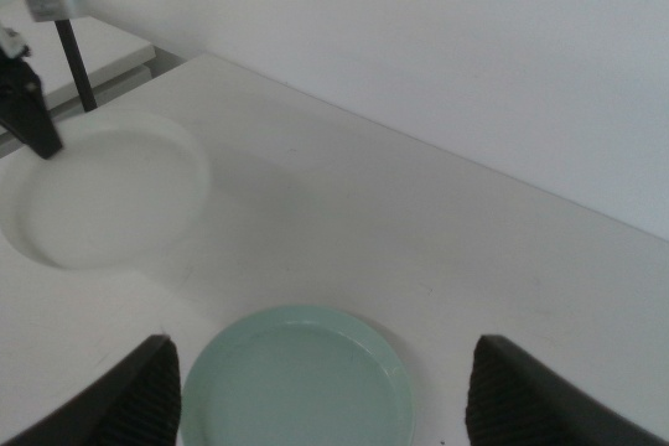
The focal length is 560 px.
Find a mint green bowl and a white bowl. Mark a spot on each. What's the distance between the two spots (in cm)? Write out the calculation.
Mint green bowl: at (295, 378), depth ≈ 48.4 cm
White bowl: at (105, 186), depth ≈ 55.8 cm
Gap across the image ≈ 25.4 cm
Depth gap = 55.8 - 48.4 = 7.4 cm
Straight-line distance = sqrt(gap across the image^2 + depth gap^2) = sqrt(25.4^2 + 7.4^2) = 26.5 cm
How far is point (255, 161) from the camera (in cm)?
69.5
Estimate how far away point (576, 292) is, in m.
0.545
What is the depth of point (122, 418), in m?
0.085
